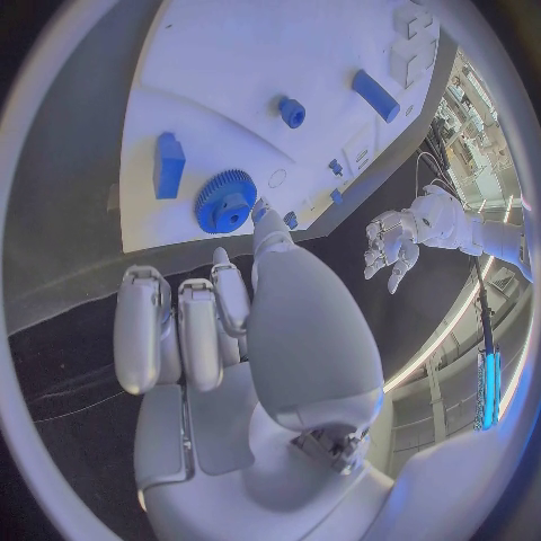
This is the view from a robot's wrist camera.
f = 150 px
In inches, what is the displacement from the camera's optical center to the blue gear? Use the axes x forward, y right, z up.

4.5, -1.3, 1.7

